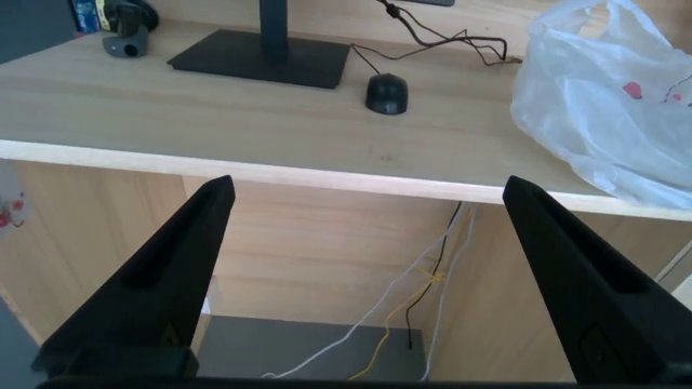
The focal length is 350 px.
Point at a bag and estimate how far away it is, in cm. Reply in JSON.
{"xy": [601, 104], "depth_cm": 31.5}
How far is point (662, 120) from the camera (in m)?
0.284
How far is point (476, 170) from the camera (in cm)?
33.2
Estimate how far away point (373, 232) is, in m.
0.993
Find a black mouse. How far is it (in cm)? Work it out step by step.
Pixel: (387, 86)
Opposite edges: (366, 92), (407, 96)
Apparent size = √((407 − 366)² + (96 − 92)²) = 41 px
Physical size ≈ 5.0 cm
Depth = focal length × physical size ÷ apparent size = 350 × 5.0 ÷ 41 = 42.7 cm
